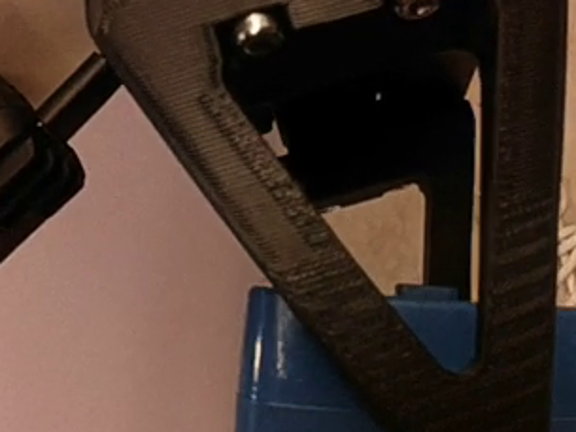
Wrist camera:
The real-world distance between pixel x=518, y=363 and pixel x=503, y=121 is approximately 3 centimetres.
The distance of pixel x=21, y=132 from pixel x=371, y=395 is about 8 centimetres.
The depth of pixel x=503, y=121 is 8 centimetres.
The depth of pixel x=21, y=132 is 11 centimetres.
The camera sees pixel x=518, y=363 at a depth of 8 centimetres.
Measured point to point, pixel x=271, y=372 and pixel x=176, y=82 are 4 centimetres apart.
